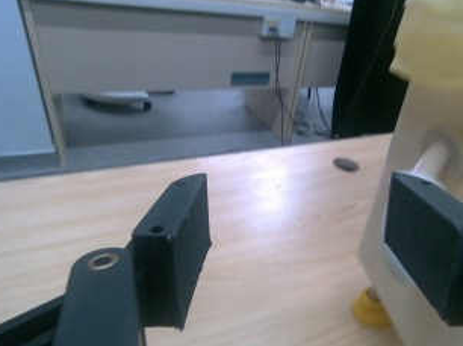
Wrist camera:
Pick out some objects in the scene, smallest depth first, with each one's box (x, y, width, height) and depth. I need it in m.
1. yellow rubber foot: [353, 287, 39, 41]; 0.323 m
2. white power outlet box: [260, 17, 37, 22]; 1.532 m

